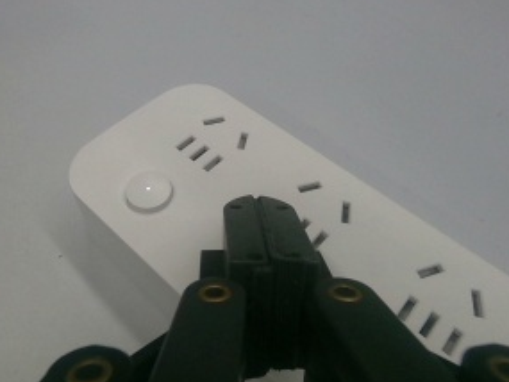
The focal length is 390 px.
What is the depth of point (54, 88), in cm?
19.6
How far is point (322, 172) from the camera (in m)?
0.131
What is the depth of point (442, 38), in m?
0.227
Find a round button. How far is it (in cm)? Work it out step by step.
Pixel: (149, 190)
Edges: (124, 191), (172, 191)
Span in the image = 172 − 124 = 48 px
Actual span ≈ 1.5 cm
Distance from the camera = focal length × actual span / span in the image = 390 × 1.5 / 48 = 12.2 cm
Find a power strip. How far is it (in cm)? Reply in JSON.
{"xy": [370, 234], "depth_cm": 11.8}
